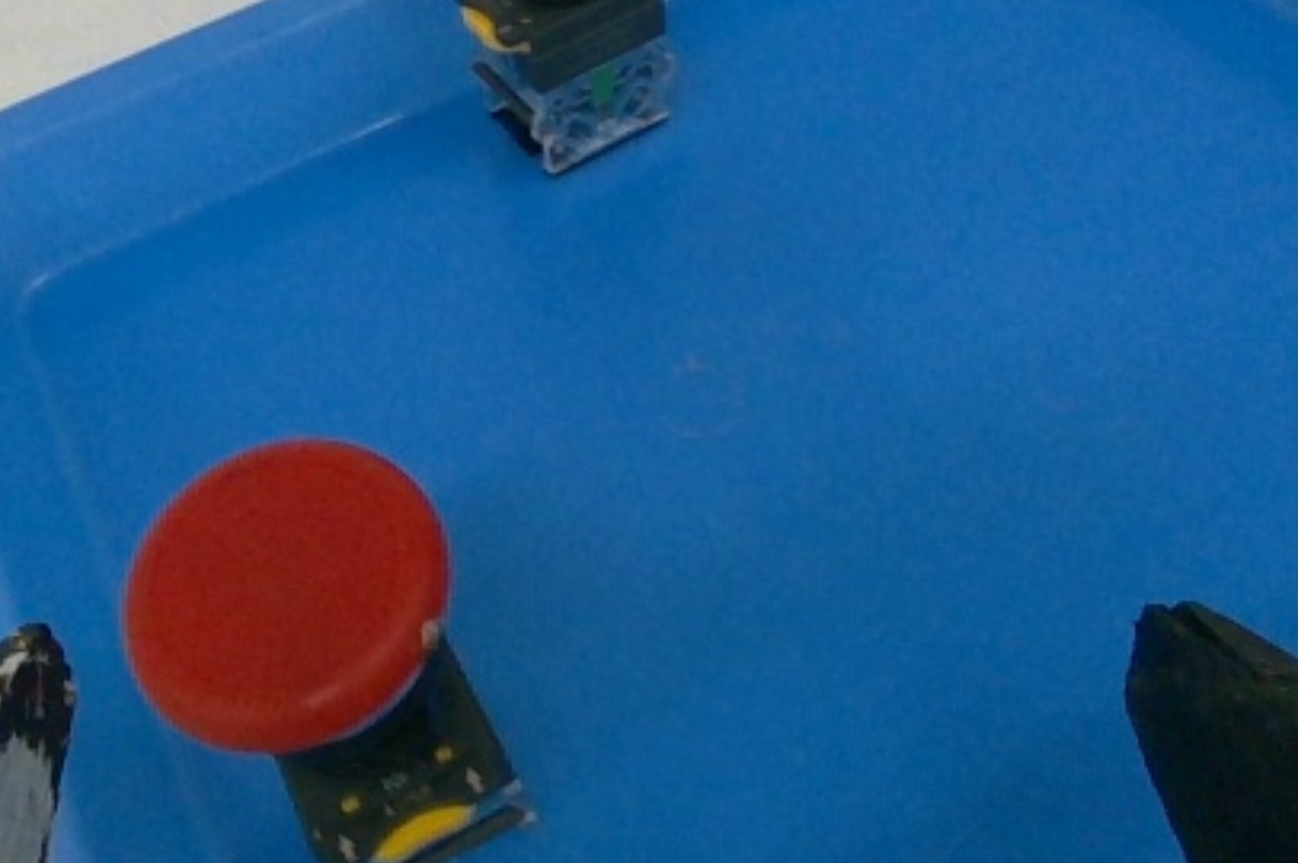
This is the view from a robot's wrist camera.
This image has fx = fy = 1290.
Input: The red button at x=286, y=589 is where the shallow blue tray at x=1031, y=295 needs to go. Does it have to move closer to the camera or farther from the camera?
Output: Closer.
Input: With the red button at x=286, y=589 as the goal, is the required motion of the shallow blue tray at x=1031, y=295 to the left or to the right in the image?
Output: Left.
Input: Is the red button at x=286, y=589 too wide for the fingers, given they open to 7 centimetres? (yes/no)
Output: No.
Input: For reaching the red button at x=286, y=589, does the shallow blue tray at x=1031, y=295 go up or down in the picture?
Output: Down.
